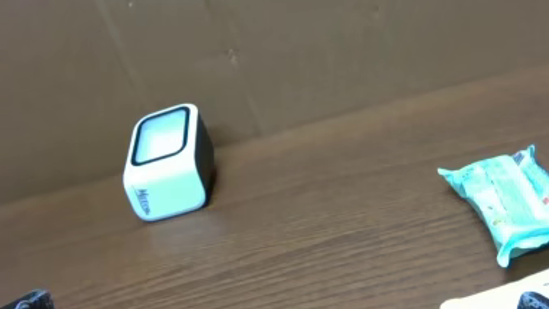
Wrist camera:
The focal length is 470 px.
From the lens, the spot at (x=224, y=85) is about 64 cm away.
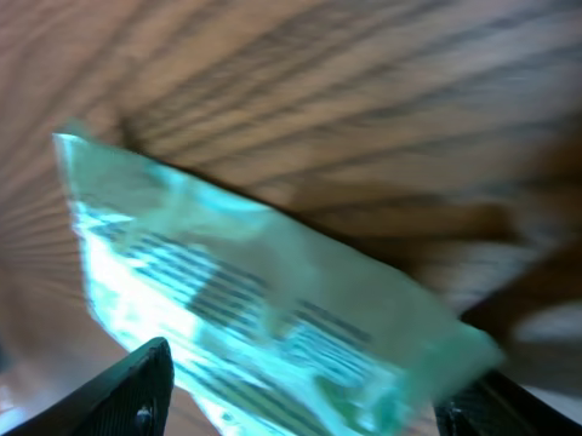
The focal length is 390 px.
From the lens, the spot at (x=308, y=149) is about 9 cm away.
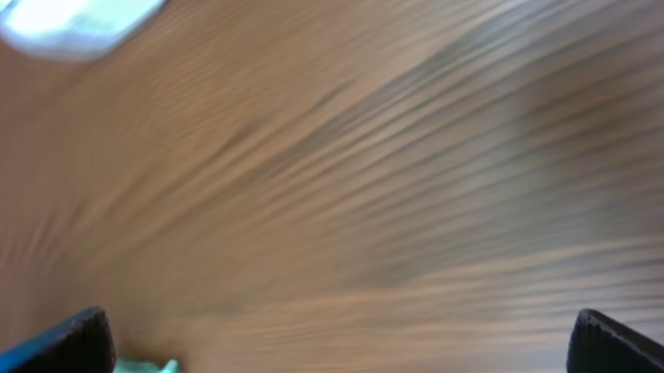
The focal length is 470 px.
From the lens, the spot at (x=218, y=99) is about 30 cm away.
